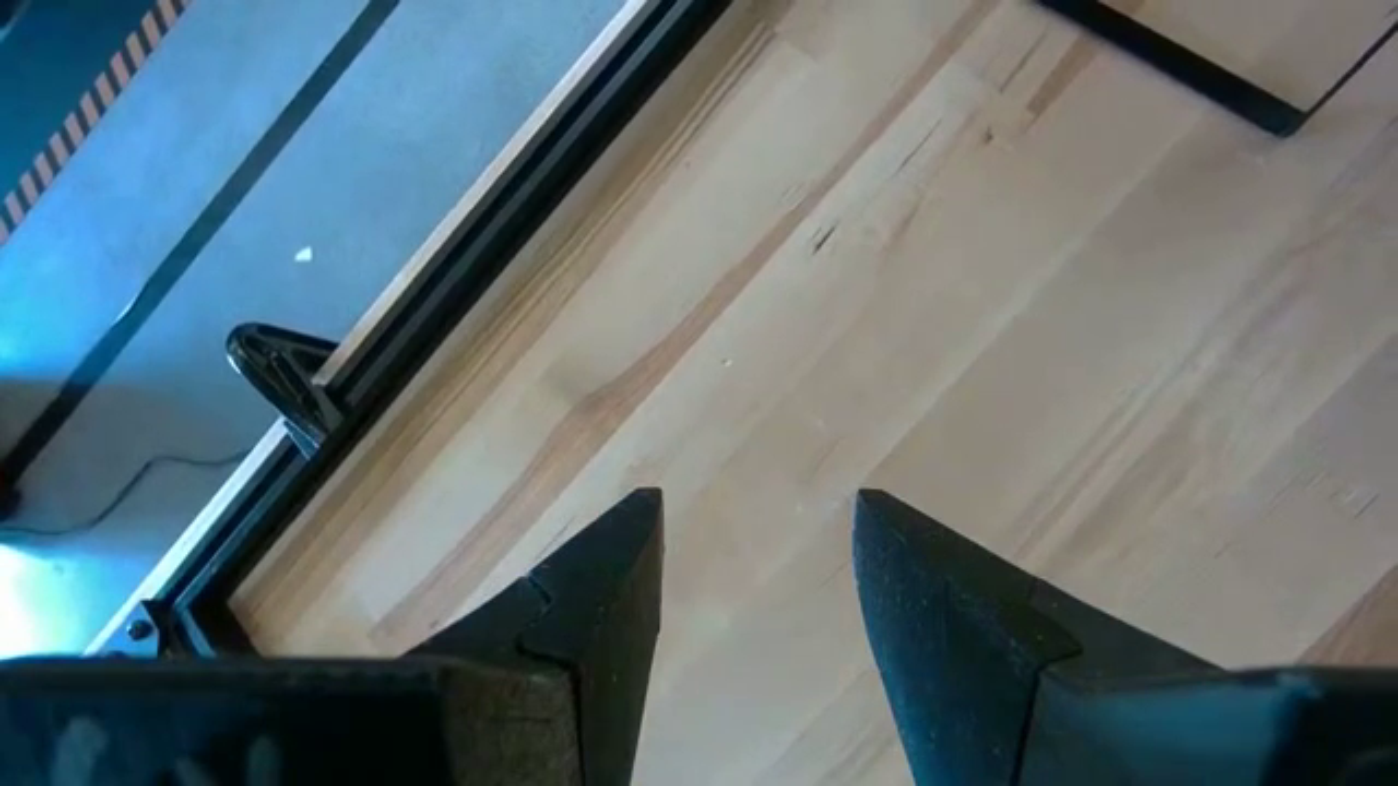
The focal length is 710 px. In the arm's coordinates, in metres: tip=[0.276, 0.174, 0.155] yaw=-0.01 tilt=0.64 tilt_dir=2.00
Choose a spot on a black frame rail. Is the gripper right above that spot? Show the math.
Black frame rail: pixel (182, 623)
Spot straight below the gripper: (866, 542)
Gap right in the picture ≈ -0.314 m
Gap up in the picture ≈ -0.036 m
Picture right, in the arm's axes = (cos(yaw), sin(yaw)) = (cos(-0.01), sin(-0.01)) = (1.000, -0.010)
Picture up, in the arm's axes = (-sin(yaw), cos(yaw)) = (0.010, 1.000)
Move = gap right × picture right + gap up × picture up = -0.314 × (1.000, -0.010) + (-0.036) × (0.010, 1.000) = (-0.314, -0.033) m
New position = tip + move = (0.276, 0.174) + (-0.314, -0.033) = (-0.038, 0.141) m
Distance to move = √((-0.314)² + (-0.033)²) = 0.316 m
Lined up (within 0.02 m)? 0.316 ≥ 0.02, so no
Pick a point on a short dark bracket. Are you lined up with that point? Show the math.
Short dark bracket: pixel (278, 356)
Spot straight below the gripper: (866, 542)
Gap right in the picture ≈ -0.259 m
Gap up in the picture ≈ 0.085 m
Picture right, in the arm's axes = (cos(yaw), sin(yaw)) = (cos(-0.01), sin(-0.01)) = (1.000, -0.010)
Picture up, in the arm's axes = (-sin(yaw), cos(yaw)) = (0.010, 1.000)
Move = gap right × picture right + gap up × picture up = -0.259 × (1.000, -0.010) + 0.085 × (0.010, 1.000) = (-0.258, 0.088) m
New position = tip + move = (0.276, 0.174) + (-0.258, 0.088) = (0.018, 0.262) m
Distance to move = √((-0.258)² + 0.088²) = 0.273 m
Lined up (within 0.02 m)? 0.273 ≥ 0.02, so no
